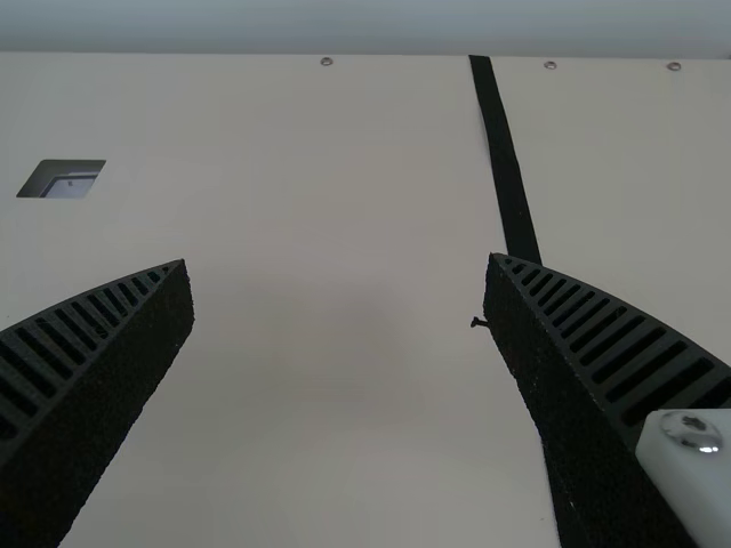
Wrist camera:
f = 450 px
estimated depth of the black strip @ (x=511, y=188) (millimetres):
390
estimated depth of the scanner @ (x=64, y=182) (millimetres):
404
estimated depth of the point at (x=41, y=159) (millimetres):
424
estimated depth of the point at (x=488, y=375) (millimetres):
287
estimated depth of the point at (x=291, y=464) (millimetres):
255
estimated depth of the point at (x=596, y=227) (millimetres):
362
